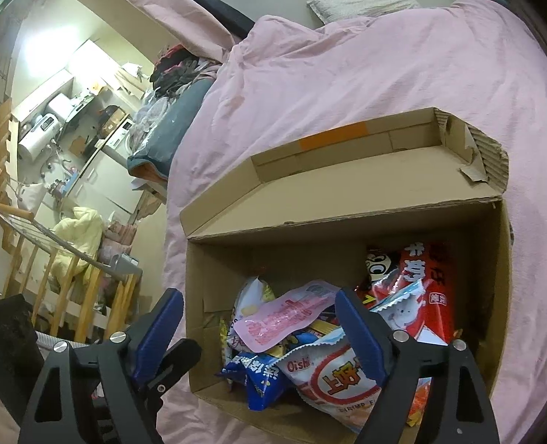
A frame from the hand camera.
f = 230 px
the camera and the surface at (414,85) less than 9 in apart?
no
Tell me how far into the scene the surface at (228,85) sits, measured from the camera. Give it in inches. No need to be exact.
21
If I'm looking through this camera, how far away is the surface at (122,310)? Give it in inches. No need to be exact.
44
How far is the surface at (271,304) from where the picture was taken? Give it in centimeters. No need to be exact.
21
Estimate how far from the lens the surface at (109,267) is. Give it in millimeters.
1142
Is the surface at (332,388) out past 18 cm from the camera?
no
